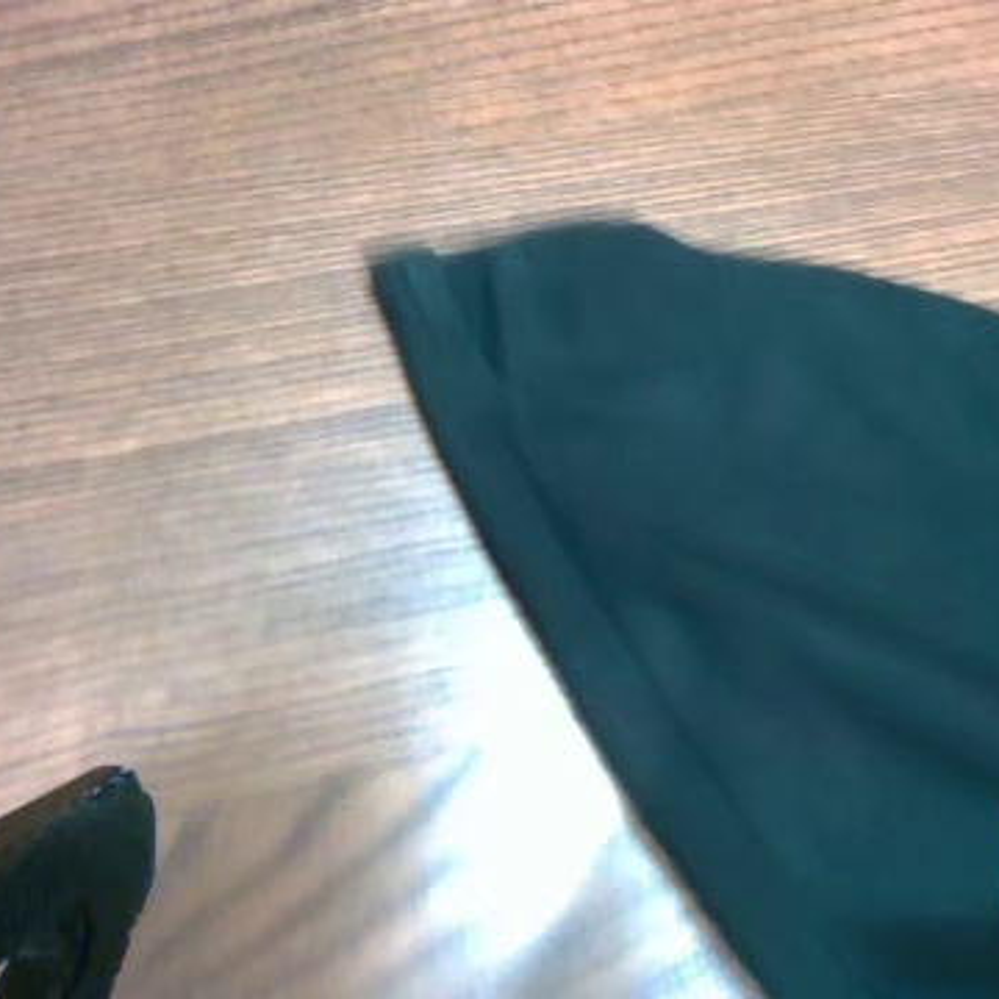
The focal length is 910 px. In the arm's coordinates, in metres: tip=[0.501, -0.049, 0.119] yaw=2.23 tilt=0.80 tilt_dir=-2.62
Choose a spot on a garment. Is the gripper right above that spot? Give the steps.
Garment: at (928, 570)
Spot straight below the gripper: (507, 817)
Offset right in the image ~ 0.110 m
Offset up in the image ~ 0.064 m
Image right, in the arm's axes = (cos(yaw), sin(yaw)) = (cos(2.23), sin(2.23)) = (-0.612, 0.790)
Image up, in the arm's axes = (-sin(yaw), cos(yaw)) = (-0.790, -0.612)
Move = offset right * image right + offset up * image up = 0.110 * (-0.612, 0.790) + 0.064 * (-0.790, -0.612) = (-0.118, 0.048) m
New position = tip + move = (0.501, -0.049) + (-0.118, 0.048) = (0.383, -0.001) m
Length of the move = sqrt((-0.118)**2 + 0.048**2) = 0.127 m
Lined up (within 0.02 m)? 0.127 >= 0.02, so no
